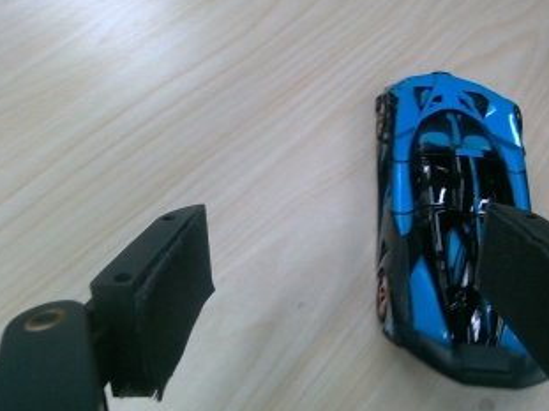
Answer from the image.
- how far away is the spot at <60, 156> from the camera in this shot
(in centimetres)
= 20.1
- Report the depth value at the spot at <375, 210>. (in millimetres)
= 184
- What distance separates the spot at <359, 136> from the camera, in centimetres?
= 20.1
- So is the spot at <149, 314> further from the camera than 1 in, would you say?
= Yes.
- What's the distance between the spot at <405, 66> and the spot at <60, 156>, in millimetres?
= 193
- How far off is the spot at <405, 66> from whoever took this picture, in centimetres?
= 21.9
